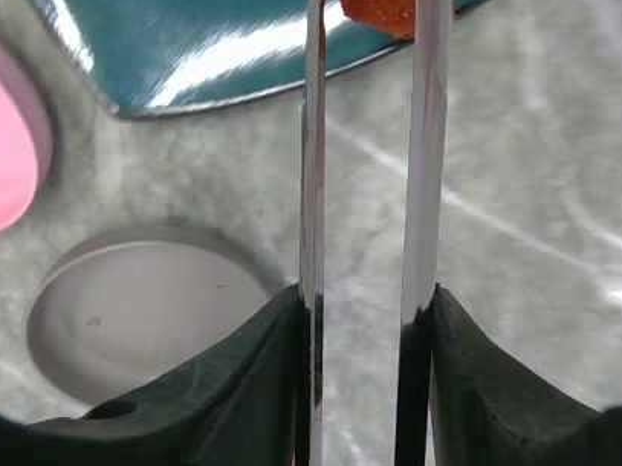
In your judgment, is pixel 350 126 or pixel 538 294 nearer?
pixel 350 126

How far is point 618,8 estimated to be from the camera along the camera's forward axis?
23.6 centimetres

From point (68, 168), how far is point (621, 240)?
270 millimetres

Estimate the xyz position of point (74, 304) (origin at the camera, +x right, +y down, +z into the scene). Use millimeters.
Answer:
(-113, 35, 306)

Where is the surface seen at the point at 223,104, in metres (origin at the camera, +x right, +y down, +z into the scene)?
(-0.035, -0.053, 0.252)

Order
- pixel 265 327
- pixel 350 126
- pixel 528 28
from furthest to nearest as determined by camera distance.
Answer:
pixel 350 126
pixel 528 28
pixel 265 327

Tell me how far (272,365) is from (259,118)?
0.183 meters

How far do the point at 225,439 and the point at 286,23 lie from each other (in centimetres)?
19.1

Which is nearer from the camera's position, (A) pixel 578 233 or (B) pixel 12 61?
(B) pixel 12 61

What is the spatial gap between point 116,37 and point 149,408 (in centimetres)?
20.2

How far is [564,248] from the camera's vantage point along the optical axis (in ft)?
0.951

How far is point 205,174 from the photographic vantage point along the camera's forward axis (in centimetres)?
29.0

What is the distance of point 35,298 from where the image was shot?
10.73 inches

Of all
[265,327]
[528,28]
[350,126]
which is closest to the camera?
[265,327]

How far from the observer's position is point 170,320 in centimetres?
32.5

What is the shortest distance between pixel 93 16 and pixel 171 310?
0.485ft

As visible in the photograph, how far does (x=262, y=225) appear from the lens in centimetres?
30.0

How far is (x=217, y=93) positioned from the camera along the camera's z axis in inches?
9.86

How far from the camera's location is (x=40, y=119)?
0.850 ft

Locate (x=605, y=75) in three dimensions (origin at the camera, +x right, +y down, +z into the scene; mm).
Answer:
(129, -69, 249)

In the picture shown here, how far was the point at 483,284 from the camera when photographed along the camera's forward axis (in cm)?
30.4

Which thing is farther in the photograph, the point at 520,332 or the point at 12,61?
the point at 520,332

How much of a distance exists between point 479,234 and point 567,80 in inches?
3.30
